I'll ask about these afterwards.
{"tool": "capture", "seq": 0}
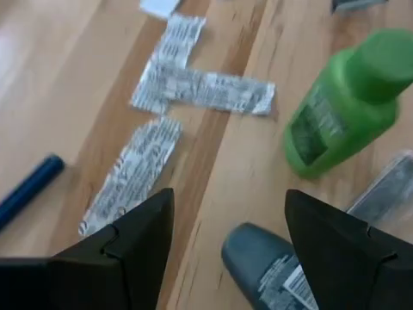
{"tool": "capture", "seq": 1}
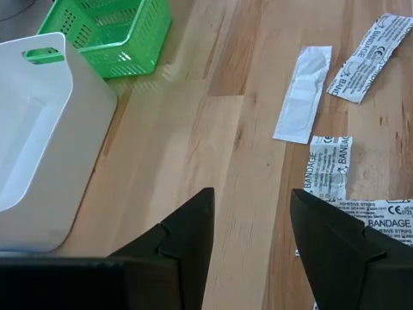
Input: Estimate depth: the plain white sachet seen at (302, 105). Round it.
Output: 0.23 m
